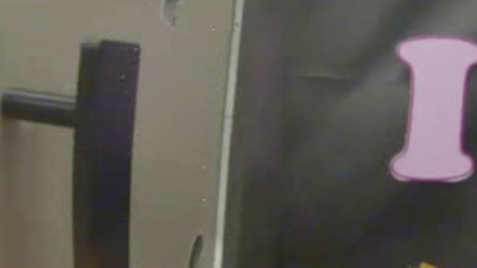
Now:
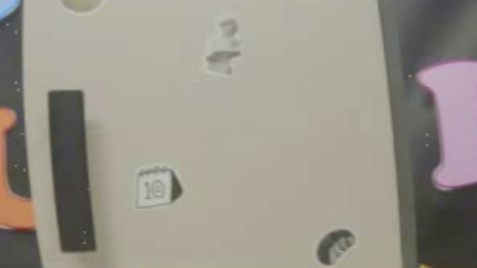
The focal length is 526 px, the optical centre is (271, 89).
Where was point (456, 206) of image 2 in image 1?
[410, 200]
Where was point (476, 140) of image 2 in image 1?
[451, 132]
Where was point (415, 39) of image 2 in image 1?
[406, 3]
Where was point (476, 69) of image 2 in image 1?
[470, 52]
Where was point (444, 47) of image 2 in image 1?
[438, 19]
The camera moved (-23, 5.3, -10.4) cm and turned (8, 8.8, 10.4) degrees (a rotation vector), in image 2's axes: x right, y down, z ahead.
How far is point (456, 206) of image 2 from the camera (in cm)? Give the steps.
Same point in image 1: (410, 200)
Lens distortion: too large to triangulate
Estimated depth ≈ 108.8 cm
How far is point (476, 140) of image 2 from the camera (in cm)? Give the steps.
Same point in image 1: (451, 132)
Lens distortion: too large to triangulate
Estimated depth ≈ 109.3 cm
